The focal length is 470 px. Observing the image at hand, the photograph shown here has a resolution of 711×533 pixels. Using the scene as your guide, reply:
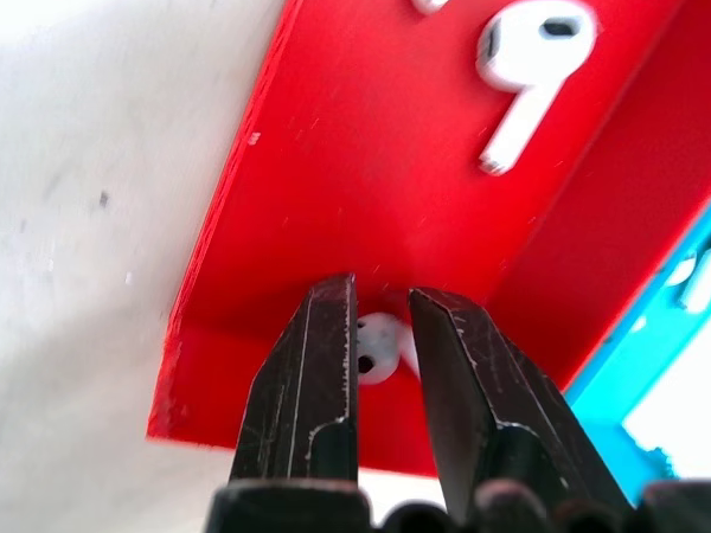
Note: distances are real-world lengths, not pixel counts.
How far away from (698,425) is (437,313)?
141 mm

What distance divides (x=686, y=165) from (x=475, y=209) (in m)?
0.039

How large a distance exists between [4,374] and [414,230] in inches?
3.61

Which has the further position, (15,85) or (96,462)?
(96,462)

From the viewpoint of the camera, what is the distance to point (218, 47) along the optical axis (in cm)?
8.1

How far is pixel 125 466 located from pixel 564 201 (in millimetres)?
121

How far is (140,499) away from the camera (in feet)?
0.391

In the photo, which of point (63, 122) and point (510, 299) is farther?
point (510, 299)

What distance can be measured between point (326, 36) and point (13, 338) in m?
0.085

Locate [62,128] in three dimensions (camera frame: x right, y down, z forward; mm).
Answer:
(-51, -24, 81)

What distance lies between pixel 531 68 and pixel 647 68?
0.100 feet

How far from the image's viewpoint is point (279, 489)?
0.048 m

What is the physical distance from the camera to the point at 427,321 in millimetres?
89

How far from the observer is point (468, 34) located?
86 millimetres

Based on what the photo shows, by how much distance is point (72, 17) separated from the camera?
74 millimetres

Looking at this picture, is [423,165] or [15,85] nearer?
[15,85]

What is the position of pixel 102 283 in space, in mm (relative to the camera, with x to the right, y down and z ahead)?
(-51, 3, 94)

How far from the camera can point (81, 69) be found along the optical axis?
0.078 meters

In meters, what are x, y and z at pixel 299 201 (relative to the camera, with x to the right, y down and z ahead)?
(-0.011, -0.013, 0.094)

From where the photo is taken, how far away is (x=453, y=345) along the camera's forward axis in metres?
0.074

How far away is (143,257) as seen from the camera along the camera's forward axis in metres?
0.093
